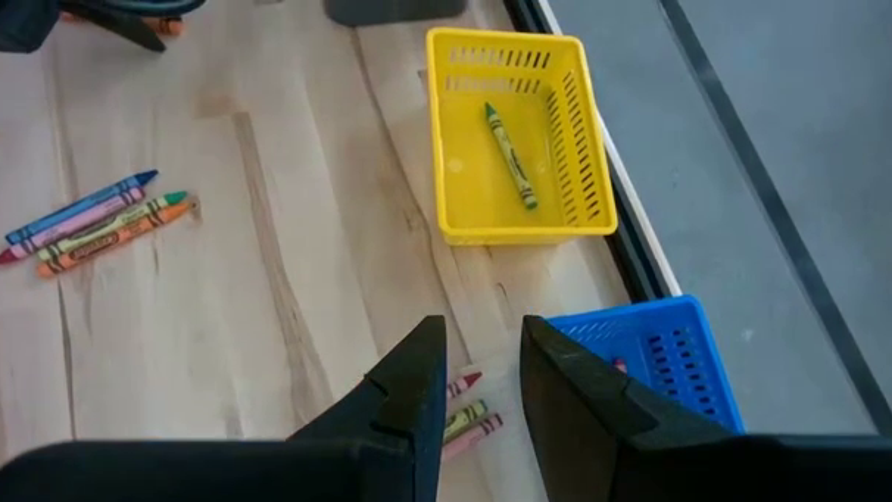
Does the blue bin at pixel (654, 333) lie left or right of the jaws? Right.
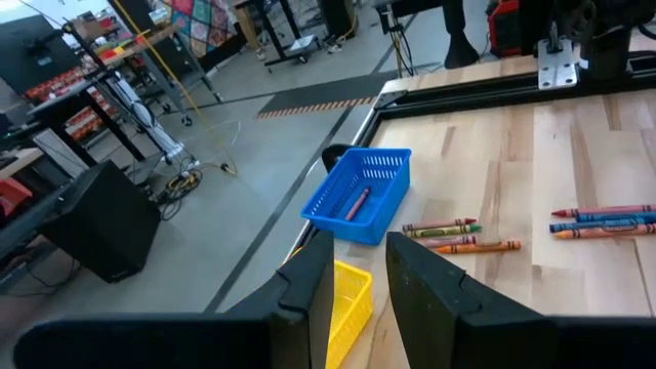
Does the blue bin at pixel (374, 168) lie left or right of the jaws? Right.
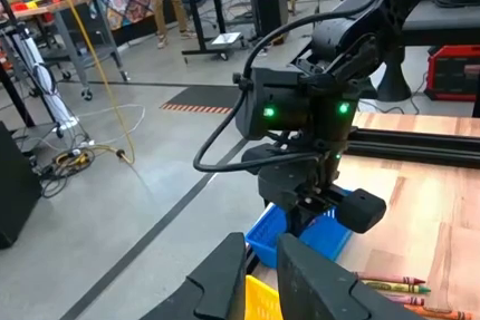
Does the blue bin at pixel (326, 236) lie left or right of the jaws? Right.
